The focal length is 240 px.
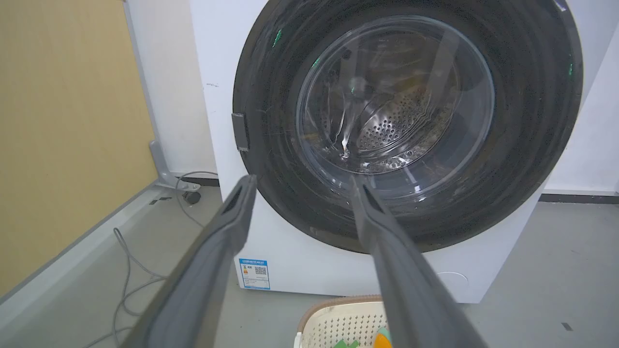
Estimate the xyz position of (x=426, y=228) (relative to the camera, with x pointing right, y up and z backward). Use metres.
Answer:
(0.212, -0.107, -0.417)

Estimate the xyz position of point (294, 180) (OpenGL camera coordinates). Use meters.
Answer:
(-0.024, -0.021, -0.428)

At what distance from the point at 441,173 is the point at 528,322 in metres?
0.492

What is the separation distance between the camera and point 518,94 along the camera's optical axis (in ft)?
1.031

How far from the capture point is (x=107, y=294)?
2.071 feet

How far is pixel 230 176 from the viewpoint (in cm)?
45.2

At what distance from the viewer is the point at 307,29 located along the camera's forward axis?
1.039 ft

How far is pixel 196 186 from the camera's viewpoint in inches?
40.53

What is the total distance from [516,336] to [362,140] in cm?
59.4

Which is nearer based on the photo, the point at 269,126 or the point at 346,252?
the point at 269,126

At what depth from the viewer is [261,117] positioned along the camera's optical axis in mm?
375

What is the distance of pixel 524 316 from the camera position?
55.7 centimetres

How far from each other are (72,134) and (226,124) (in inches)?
24.13

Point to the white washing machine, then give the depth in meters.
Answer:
(220, 58), 0.358 meters

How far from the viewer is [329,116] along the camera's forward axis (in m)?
0.434

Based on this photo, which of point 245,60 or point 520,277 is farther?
point 520,277

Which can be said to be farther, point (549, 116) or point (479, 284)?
point (479, 284)

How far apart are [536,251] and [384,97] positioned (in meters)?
0.808

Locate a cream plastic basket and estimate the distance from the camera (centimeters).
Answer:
[333, 314], 45.8 centimeters
